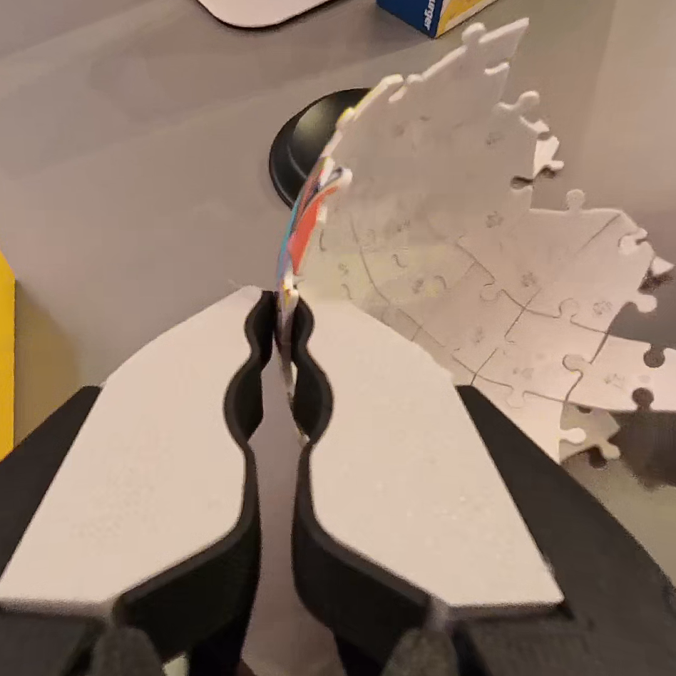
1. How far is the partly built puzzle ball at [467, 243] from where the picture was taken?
The partly built puzzle ball at [467, 243] sits about 19.0 centimeters away.
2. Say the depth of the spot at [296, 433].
Depth: 21.2 centimeters.
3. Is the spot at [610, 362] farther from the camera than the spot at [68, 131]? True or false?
false
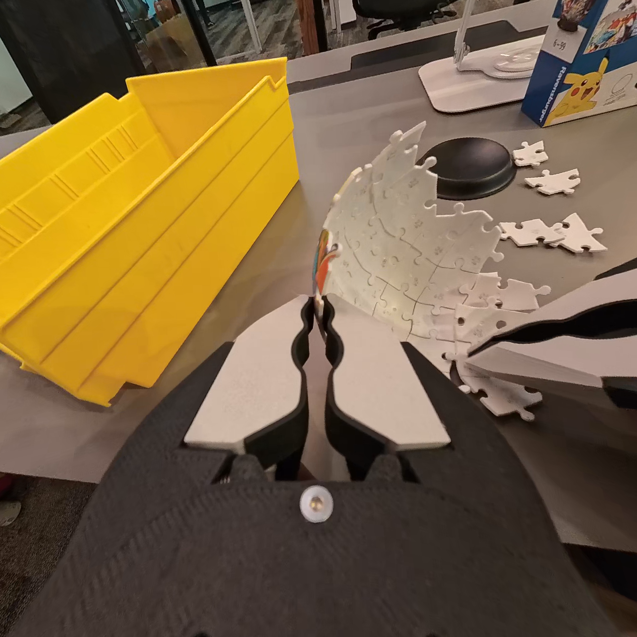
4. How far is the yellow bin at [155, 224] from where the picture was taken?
The yellow bin at [155, 224] sits about 16.0 centimeters away.
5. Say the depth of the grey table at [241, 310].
Depth: 22.3 centimeters.
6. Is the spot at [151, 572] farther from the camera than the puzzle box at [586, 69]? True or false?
false
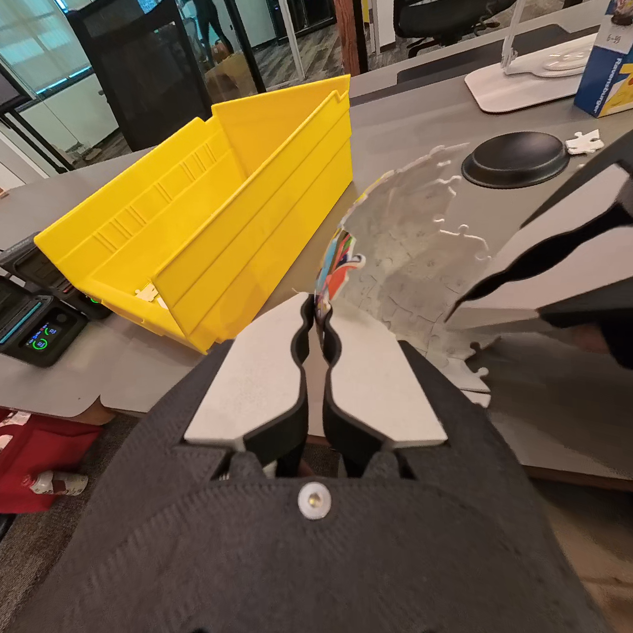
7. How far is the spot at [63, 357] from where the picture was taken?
The spot at [63, 357] sits about 32.2 centimeters away.
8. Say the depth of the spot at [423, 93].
Depth: 43.4 centimeters.
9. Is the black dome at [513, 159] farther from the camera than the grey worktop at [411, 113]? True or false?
false
